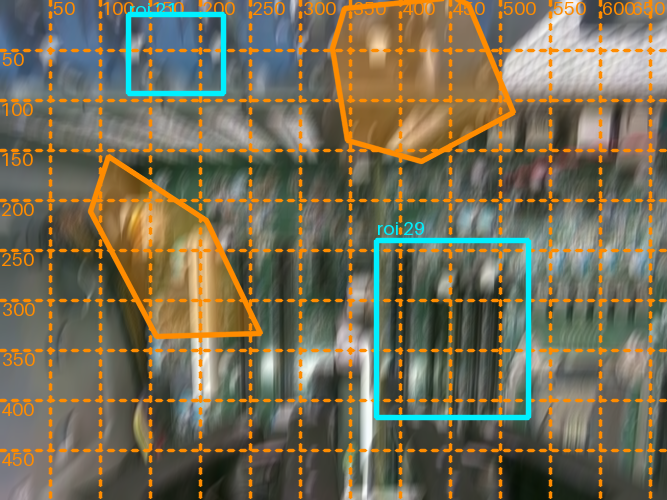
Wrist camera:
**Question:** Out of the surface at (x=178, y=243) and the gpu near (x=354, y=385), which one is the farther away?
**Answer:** surface at (x=178, y=243)

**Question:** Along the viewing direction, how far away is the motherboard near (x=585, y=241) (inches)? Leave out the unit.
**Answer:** 8.2

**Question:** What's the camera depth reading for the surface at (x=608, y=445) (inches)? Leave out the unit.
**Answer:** 8.6

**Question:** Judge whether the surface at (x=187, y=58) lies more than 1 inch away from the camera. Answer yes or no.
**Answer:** Yes.

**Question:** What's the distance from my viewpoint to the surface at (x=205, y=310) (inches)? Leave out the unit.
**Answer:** 8.1

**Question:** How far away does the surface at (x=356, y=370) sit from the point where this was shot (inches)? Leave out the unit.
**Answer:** 5.2

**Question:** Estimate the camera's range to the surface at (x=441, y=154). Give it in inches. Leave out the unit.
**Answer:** 8.1

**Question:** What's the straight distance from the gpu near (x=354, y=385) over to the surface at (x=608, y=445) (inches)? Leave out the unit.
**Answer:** 7.0

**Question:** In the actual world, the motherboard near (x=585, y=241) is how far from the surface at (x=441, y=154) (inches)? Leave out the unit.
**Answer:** 3.4

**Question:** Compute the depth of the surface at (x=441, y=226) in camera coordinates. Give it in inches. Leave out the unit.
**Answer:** 8.3

